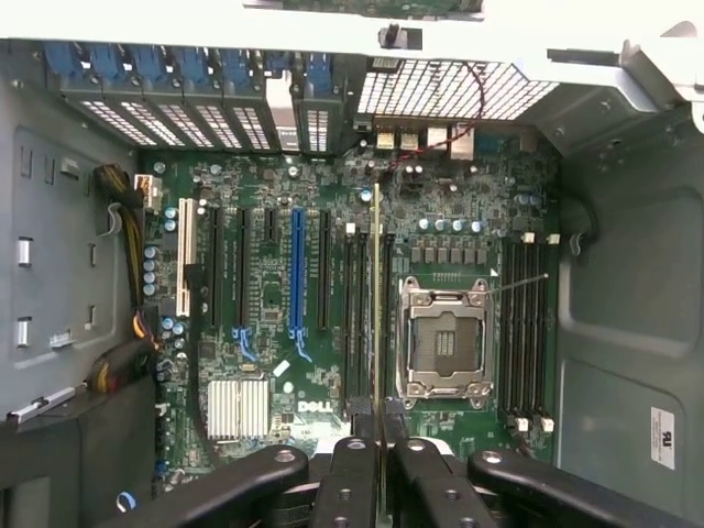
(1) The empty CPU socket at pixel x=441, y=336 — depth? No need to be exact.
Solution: 13 inches
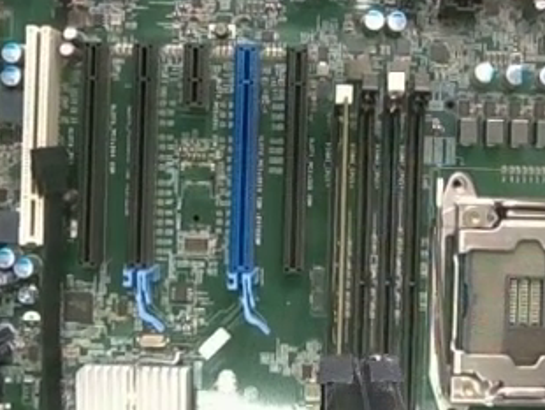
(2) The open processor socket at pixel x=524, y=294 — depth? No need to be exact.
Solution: 11 inches
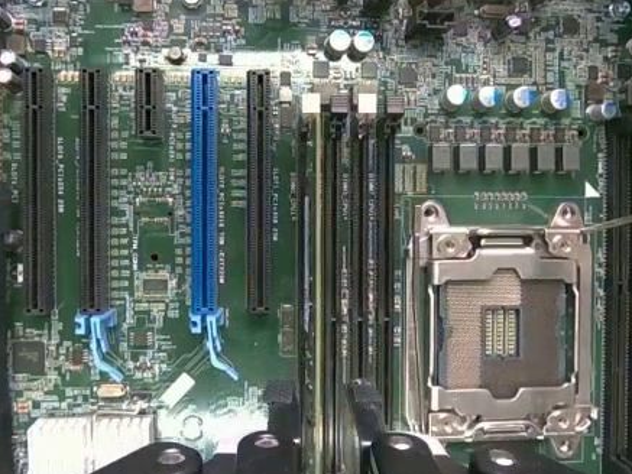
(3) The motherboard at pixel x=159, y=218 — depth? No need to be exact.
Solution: 8 inches
